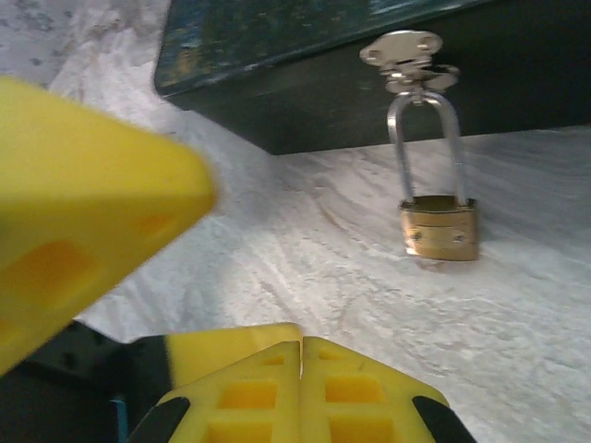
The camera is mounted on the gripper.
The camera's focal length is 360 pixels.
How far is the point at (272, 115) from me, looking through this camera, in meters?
0.174 meters
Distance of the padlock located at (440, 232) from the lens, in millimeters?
148 millimeters
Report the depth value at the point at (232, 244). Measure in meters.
0.241 meters
